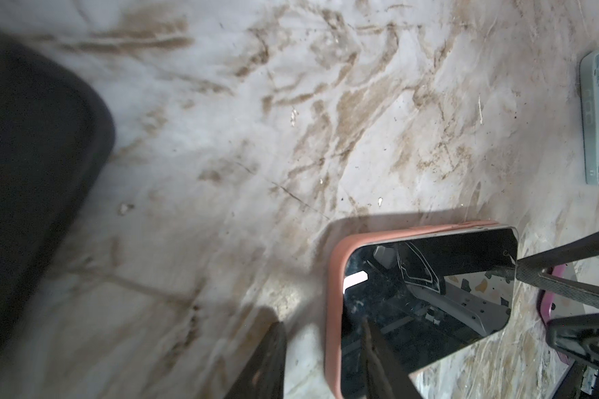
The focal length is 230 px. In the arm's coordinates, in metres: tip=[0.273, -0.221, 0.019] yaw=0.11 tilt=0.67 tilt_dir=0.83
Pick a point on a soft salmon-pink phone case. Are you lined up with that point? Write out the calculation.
Soft salmon-pink phone case: at (352, 243)
Where the gripper would land if lowered vertically: (308, 324)
Offset right in the picture ≈ 0.016 m
Offset up in the picture ≈ 0.034 m
Picture right, in the arm's axes = (cos(yaw), sin(yaw)) = (cos(0.11), sin(0.11)) = (0.994, 0.110)
Picture up, in the arm's axes = (-sin(yaw), cos(yaw)) = (-0.110, 0.994)
Move = offset right · picture right + offset up · picture up = 0.016 · (0.994, 0.110) + 0.034 · (-0.110, 0.994) = (0.012, 0.036) m
New position = tip + move = (0.273, -0.221) + (0.012, 0.036) = (0.285, -0.185) m
Distance to move = √(0.012² + 0.036²) = 0.038 m
Lined up (within 0.02 m)? 0.038 ≥ 0.02, so no
